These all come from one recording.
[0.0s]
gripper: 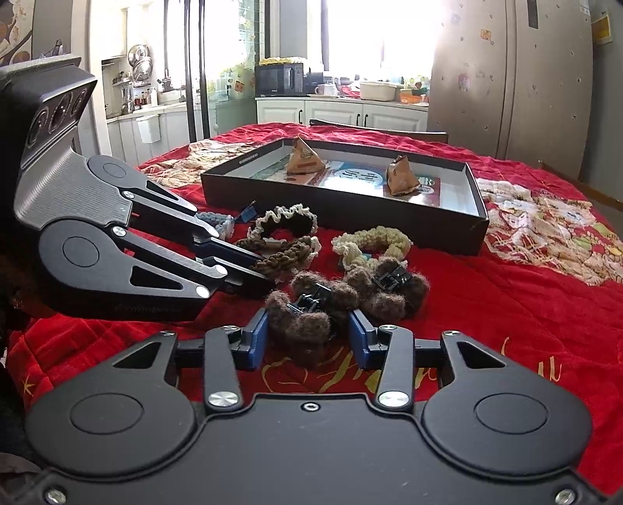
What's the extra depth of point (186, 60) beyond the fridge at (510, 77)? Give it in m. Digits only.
0.58
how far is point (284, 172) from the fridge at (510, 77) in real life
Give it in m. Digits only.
1.37
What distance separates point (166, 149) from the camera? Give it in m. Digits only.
2.66
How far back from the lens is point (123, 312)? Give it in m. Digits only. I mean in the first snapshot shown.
0.10
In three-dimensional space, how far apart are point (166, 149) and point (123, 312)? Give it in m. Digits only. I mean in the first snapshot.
3.10
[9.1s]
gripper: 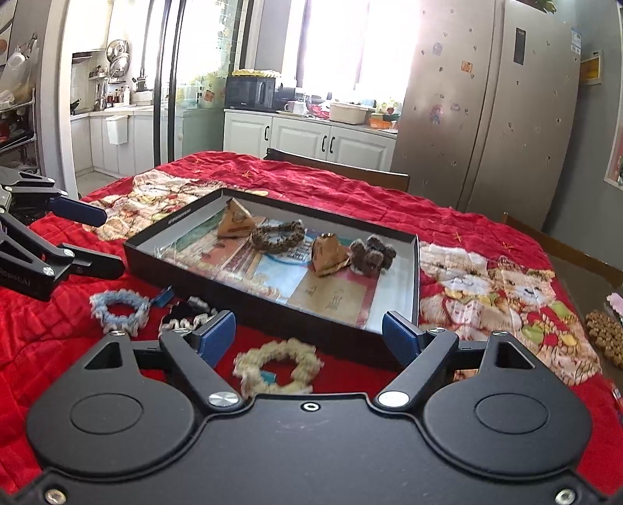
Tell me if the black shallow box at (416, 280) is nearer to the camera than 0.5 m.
yes
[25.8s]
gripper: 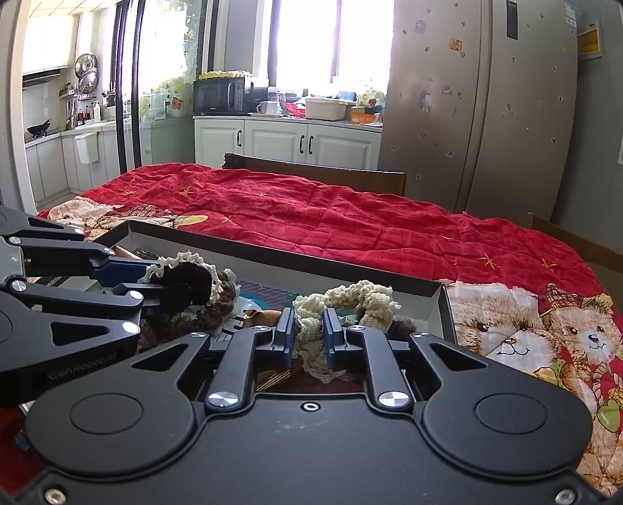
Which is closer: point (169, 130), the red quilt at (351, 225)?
red quilt at (351, 225)
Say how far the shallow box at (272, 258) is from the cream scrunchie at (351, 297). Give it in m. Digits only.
0.10
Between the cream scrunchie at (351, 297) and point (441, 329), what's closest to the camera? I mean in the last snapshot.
cream scrunchie at (351, 297)
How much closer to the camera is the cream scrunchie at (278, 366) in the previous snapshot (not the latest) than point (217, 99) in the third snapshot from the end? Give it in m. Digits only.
1.74
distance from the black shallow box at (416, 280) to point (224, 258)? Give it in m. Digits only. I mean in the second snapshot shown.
0.23
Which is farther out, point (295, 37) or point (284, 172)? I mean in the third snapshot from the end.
point (295, 37)
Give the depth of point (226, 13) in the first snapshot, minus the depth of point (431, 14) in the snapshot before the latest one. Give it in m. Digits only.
0.72
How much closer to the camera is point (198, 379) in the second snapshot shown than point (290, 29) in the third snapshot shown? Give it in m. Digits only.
1.76
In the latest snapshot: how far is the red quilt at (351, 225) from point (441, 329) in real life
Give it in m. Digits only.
0.21
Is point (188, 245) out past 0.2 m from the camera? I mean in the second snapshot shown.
yes
